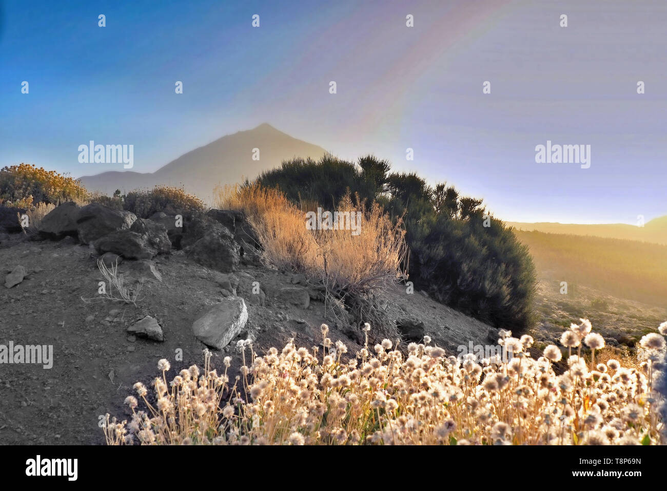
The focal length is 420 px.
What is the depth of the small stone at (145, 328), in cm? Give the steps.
Endpoints: (127, 329), (164, 338)
Physical span ~ 38.2 cm
Span in the image = sqrt((164 - 127)**2 + (338 - 329)**2) = 38 px
Distance = focal length * physical span / span in the image = 420 * 38.2 / 38 = 422.2 cm
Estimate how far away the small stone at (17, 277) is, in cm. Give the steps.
Endpoints: (4, 286), (25, 268)
Physical span ~ 34.9 cm
Span in the image = sqrt((25 - 4)**2 + (286 - 268)**2) = 28 px
Distance = focal length * physical span / span in the image = 420 * 34.9 / 28 = 523.5 cm
